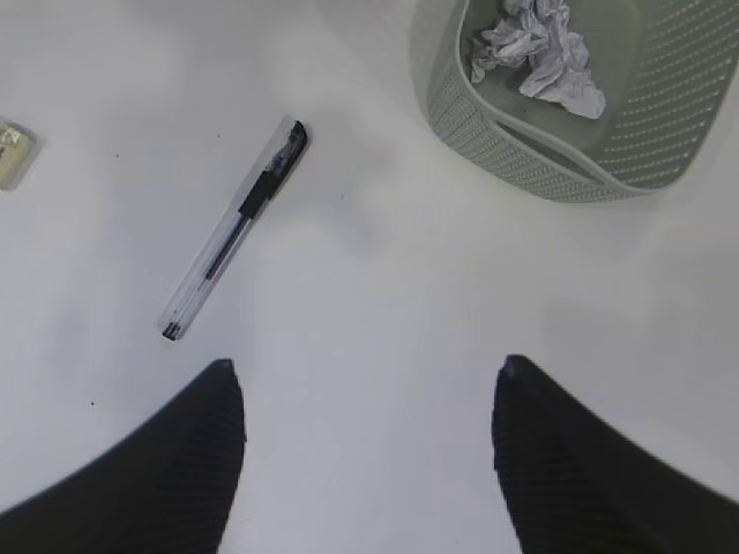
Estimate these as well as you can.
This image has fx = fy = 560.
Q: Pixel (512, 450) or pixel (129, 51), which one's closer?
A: Pixel (512, 450).
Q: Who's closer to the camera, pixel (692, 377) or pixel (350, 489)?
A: Pixel (350, 489).
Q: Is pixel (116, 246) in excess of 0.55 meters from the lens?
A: No.
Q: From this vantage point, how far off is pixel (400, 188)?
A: Around 0.368 meters.
